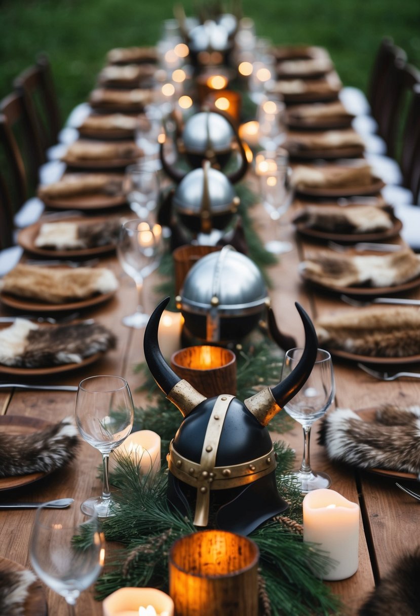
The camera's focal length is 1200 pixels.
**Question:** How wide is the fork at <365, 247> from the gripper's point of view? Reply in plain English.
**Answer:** The fork at <365, 247> is approximately 0.02 metres in width.

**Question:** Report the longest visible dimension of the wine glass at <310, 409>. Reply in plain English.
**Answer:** Lengthwise, the wine glass at <310, 409> comes in at around 0.22 metres.

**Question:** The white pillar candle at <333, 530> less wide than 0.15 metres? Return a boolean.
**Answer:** true

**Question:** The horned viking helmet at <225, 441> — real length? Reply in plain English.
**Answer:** Measured along its longest side, the horned viking helmet at <225, 441> is about 0.34 metres.

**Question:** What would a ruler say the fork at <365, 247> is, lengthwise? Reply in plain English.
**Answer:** The longest measurement of the fork at <365, 247> is around 0.17 metres.

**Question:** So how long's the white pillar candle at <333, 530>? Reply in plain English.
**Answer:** Measured along its longest side, the white pillar candle at <333, 530> is about 0.13 metres.

